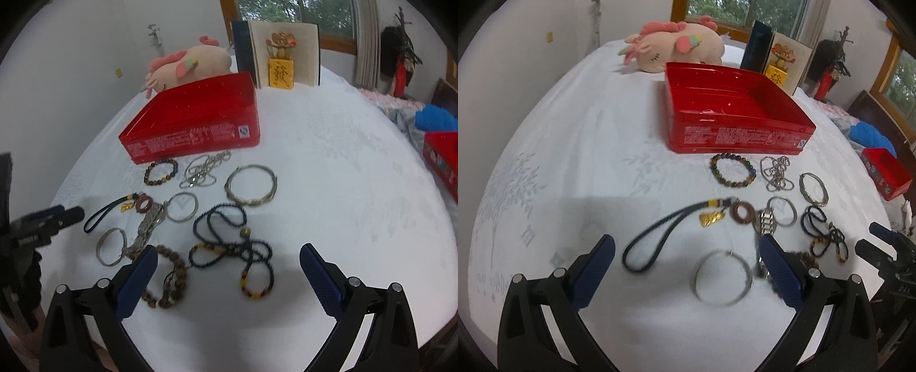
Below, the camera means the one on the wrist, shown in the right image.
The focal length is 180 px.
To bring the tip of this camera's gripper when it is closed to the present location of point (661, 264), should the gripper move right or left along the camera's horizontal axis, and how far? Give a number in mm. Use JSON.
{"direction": "left", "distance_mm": 25}

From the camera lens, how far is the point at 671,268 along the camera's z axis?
16.2 centimetres

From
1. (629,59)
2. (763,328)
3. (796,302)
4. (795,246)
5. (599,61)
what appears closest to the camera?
(796,302)

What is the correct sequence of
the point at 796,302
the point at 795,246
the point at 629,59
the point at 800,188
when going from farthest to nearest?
the point at 629,59 > the point at 800,188 > the point at 795,246 > the point at 796,302

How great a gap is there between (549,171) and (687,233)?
22.5cm

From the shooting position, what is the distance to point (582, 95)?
332 mm

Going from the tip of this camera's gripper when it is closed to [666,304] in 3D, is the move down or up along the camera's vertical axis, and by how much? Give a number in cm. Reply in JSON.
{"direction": "down", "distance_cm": 7.6}

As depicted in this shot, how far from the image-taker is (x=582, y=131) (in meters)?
0.260

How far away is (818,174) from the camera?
0.265 m

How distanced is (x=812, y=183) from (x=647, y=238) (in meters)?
0.277

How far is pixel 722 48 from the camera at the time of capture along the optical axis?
1.332ft

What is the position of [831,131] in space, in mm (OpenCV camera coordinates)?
(453, -180, 393)

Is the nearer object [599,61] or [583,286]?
[583,286]

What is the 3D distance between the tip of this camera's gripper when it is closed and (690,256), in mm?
54

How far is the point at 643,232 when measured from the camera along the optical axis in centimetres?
17.9

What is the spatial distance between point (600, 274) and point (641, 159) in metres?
0.176

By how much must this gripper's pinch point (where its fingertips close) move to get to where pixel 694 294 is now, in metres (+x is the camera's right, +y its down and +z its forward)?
(0.007, 0.069, 0.019)

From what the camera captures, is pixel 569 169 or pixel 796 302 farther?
pixel 569 169

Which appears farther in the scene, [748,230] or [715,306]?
[748,230]

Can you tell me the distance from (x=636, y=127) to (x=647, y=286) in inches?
9.31

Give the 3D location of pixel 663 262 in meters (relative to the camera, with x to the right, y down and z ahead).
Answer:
(-0.025, 0.075, 0.165)

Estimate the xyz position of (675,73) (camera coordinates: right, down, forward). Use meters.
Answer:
(-0.028, -0.258, 0.337)

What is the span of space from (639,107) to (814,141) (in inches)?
15.47

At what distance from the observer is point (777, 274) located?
0.259 feet

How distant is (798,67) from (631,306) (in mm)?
692

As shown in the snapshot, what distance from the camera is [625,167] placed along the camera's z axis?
224mm

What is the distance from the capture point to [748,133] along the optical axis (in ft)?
0.746
